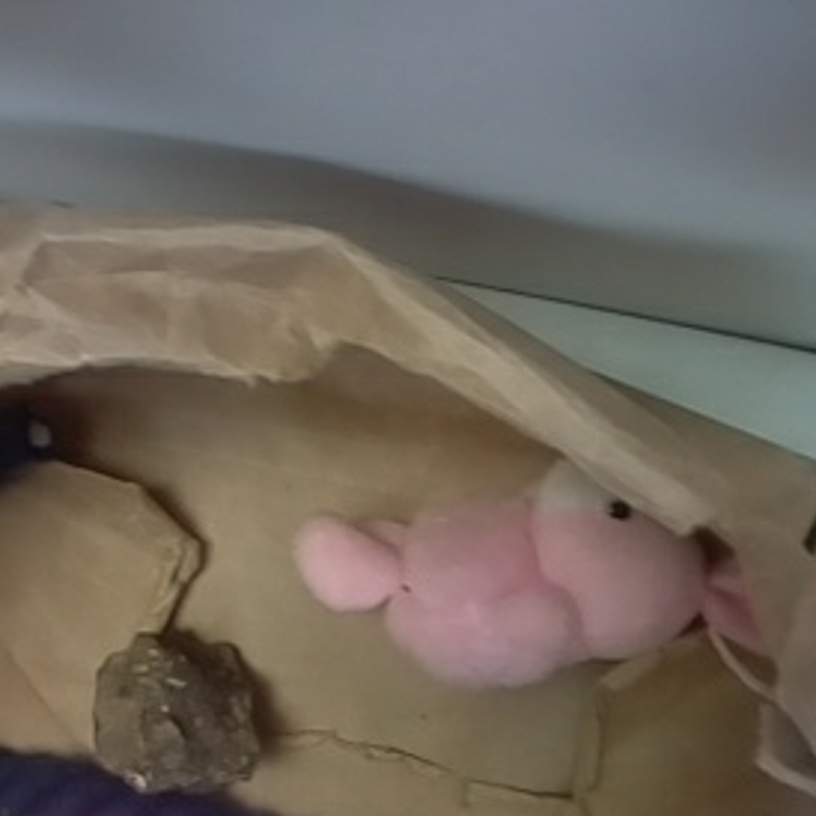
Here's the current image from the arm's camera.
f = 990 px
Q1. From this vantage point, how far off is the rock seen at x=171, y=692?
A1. 20.5 cm

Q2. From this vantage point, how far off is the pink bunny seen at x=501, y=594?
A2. 17.9 cm

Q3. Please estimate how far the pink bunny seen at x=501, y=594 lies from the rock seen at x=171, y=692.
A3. 7.8 cm

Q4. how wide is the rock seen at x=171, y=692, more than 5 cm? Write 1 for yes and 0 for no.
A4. 0

